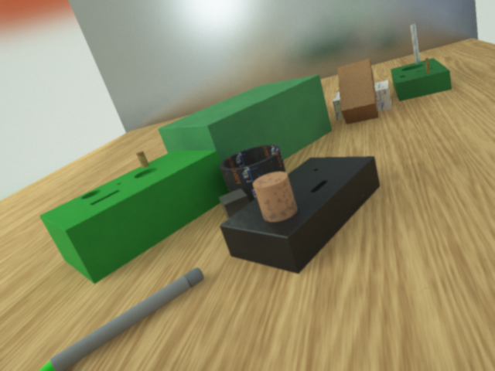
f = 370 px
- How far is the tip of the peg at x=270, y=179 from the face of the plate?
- 1 inch.
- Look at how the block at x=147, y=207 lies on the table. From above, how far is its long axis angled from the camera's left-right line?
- 43 degrees.
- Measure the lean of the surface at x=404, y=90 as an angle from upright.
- 0 degrees.
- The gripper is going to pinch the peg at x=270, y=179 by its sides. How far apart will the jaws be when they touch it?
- 1 inch.
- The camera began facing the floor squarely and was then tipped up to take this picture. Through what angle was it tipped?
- 70 degrees.
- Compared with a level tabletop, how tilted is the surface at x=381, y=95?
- 90 degrees.
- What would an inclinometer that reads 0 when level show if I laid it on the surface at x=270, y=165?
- 89 degrees.
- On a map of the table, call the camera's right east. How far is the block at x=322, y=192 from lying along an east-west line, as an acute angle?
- 48 degrees.
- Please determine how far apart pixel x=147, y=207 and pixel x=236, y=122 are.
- 6 inches.
